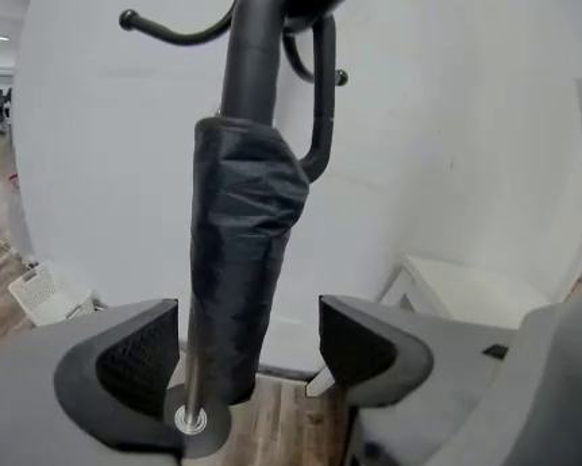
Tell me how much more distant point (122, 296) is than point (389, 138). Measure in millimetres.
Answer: 220
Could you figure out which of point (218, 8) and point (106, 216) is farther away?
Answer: point (106, 216)
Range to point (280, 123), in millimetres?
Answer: 420
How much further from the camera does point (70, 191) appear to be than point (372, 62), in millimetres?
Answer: 86
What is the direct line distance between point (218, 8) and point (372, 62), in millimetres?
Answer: 379
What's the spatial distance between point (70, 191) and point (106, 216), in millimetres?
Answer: 187
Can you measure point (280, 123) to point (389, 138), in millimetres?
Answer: 263
